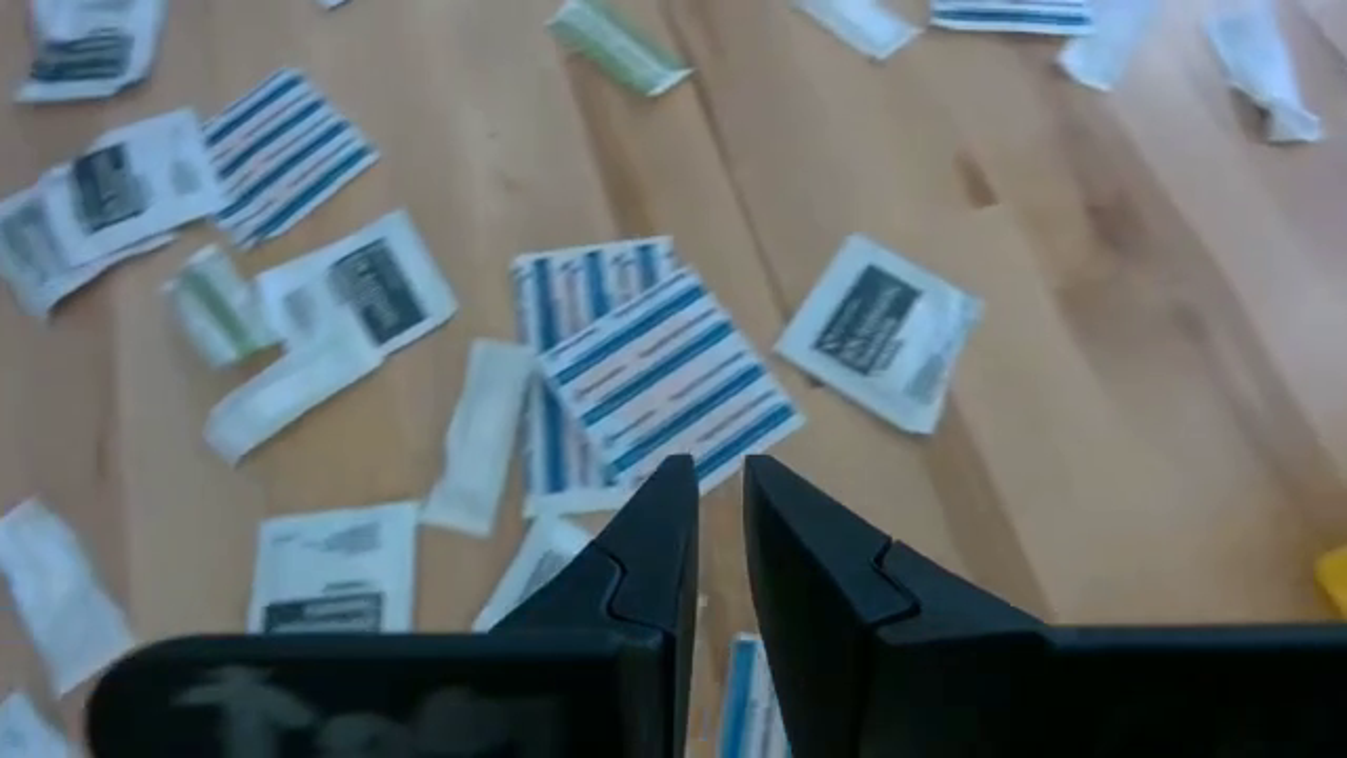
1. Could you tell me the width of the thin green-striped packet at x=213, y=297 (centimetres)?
2.7 cm
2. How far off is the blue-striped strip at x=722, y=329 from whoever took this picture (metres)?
0.226 m
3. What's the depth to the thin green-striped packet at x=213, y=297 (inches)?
9.3 in
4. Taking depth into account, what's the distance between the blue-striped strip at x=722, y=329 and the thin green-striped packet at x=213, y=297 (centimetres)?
17.6 cm
